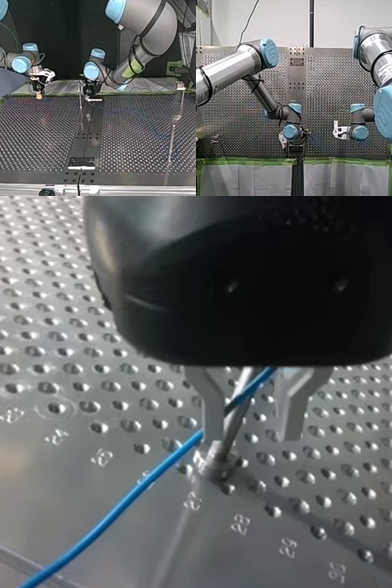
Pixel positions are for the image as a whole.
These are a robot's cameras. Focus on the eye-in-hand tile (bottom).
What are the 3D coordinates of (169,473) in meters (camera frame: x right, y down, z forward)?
(-0.011, 0.033, 0.202)

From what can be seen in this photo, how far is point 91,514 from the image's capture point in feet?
0.573

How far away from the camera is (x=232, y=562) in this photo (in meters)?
0.175

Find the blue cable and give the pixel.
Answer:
(123, 504)

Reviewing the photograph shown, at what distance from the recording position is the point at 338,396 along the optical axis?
29.6cm

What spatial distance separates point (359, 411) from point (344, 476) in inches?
2.70

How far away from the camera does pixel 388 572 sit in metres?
0.193

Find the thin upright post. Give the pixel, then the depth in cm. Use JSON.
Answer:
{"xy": [227, 433], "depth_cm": 19.9}

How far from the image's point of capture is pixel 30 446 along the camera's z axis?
0.630ft

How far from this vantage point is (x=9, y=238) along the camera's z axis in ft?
1.105

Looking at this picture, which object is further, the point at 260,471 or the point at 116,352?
the point at 116,352

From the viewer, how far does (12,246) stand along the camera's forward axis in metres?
0.327

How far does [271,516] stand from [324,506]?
0.104 ft

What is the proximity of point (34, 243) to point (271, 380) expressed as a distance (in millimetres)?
187

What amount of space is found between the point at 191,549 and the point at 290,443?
0.090 m

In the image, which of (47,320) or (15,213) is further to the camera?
(15,213)

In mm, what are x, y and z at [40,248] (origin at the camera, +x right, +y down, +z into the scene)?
(-102, -94, 339)

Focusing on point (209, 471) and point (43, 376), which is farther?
point (43, 376)

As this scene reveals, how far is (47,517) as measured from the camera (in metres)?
0.168
